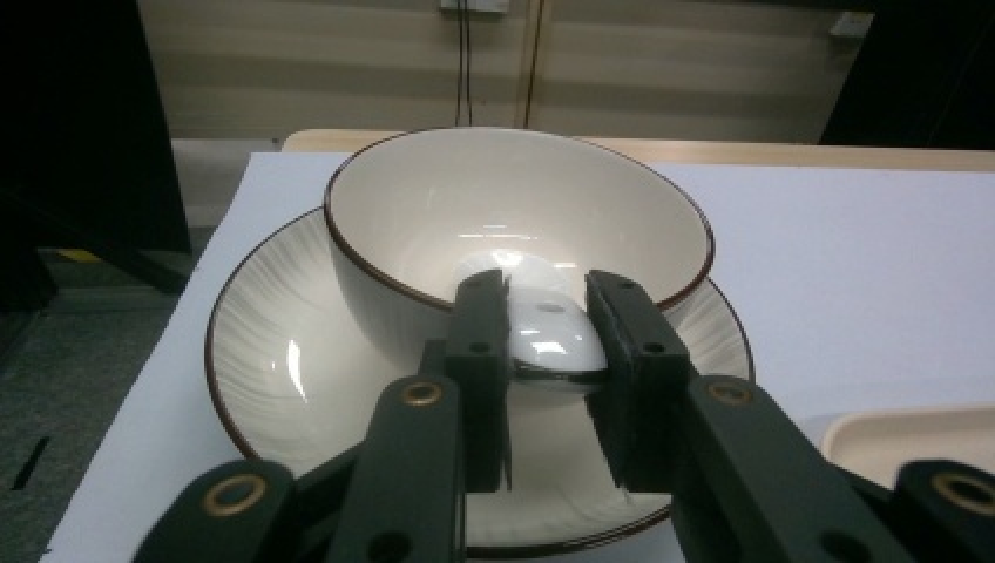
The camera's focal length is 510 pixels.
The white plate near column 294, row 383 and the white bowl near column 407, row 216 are 3 inches apart.
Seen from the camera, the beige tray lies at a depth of 7 inches.
